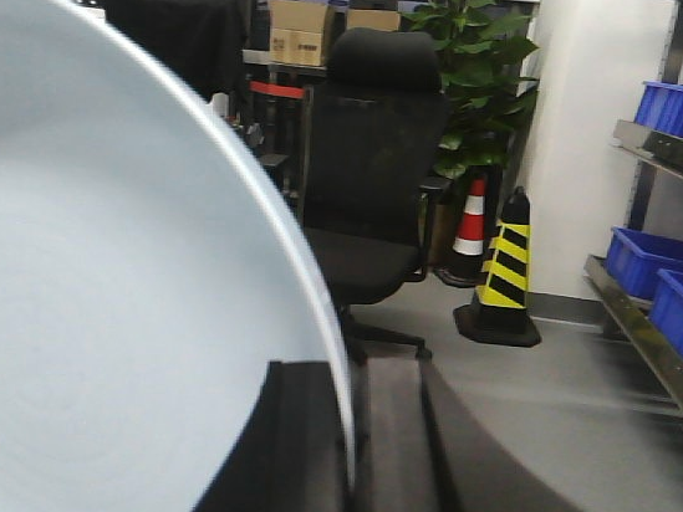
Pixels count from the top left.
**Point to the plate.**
(96, 306)

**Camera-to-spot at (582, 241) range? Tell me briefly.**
2.59 m, roughly.

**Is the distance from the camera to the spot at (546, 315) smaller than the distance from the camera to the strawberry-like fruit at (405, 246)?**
I can't find the strawberry-like fruit in this picture.

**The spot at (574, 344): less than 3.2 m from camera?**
Yes

